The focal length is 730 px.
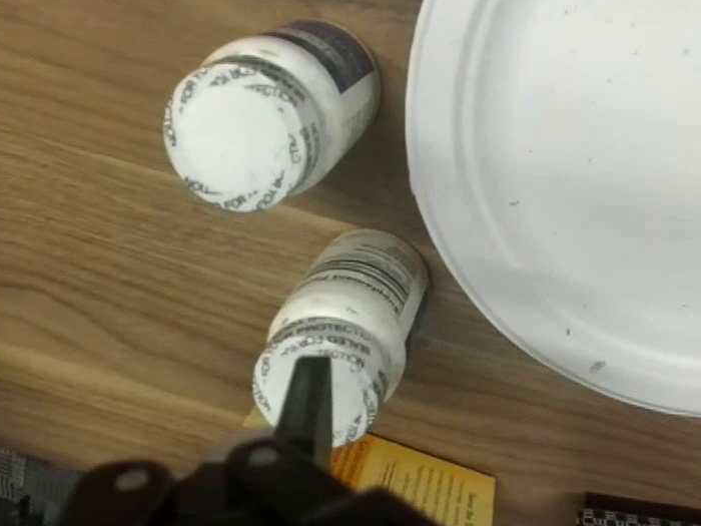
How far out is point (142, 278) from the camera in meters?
0.323

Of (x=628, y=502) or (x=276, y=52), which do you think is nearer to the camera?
(x=276, y=52)

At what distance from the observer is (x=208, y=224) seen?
0.304 metres

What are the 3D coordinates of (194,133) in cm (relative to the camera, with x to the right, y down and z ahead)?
(-4.1, -3.4, 19.6)

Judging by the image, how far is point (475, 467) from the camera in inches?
12.57

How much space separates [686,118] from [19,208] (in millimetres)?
268

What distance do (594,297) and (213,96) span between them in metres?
0.158

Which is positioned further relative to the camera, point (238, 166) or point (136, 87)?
point (136, 87)

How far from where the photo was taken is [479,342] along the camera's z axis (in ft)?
0.968

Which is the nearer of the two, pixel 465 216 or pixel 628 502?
pixel 465 216

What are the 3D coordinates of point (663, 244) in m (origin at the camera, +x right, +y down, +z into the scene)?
(0.113, -0.007, 0.259)

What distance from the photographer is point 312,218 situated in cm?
29.2

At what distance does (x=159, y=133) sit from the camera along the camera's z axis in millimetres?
294

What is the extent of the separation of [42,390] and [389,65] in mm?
233

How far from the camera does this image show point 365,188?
0.281 metres

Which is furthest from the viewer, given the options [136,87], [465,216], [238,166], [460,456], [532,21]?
[460,456]

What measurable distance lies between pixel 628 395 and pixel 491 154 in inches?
4.07

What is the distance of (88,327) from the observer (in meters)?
0.341

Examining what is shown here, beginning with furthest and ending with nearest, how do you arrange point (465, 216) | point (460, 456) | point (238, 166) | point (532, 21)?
point (460, 456)
point (465, 216)
point (532, 21)
point (238, 166)

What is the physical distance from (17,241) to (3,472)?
0.365m

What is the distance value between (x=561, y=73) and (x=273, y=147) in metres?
0.109

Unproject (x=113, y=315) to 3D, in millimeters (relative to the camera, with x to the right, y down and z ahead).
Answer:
(-106, 23, 335)

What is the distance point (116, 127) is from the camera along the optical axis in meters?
0.297
